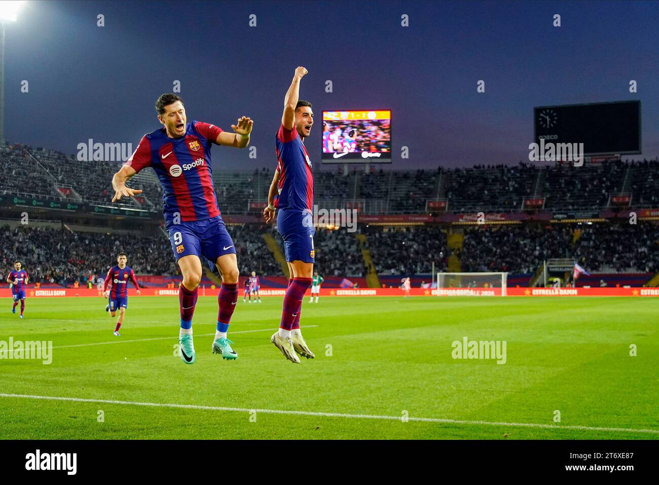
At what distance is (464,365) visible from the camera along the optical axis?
17172 mm

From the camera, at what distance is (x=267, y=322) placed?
3025 cm

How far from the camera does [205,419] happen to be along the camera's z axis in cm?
1088

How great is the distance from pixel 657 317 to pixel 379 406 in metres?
25.7

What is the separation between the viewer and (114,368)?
16.3 metres

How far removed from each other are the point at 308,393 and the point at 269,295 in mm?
56460

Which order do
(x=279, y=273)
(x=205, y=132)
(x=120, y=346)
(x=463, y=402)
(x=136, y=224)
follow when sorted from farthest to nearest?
(x=279, y=273)
(x=136, y=224)
(x=120, y=346)
(x=463, y=402)
(x=205, y=132)

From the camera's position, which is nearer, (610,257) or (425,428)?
(425,428)

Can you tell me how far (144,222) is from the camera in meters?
46.2

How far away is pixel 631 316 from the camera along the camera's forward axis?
1340 inches

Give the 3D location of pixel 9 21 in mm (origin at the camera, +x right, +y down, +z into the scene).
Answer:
(-8409, -5799, 18281)

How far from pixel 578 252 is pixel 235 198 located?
123ft

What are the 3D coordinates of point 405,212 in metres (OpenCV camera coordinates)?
(8.65, -3.36, 78.88)

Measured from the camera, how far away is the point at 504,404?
12391mm

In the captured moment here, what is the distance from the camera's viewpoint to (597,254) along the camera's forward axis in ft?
234

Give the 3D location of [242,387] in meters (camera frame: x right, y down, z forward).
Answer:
(-1.72, 2.87, 13.75)

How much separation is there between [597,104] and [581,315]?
145ft

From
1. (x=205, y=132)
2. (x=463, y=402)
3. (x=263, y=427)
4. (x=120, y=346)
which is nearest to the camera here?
(x=205, y=132)

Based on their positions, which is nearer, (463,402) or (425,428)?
(425,428)

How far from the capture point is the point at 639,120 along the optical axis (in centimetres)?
7150

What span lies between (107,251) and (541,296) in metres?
37.7

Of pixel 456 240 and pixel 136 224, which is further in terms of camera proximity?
pixel 456 240

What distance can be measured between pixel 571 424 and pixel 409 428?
2.60 meters
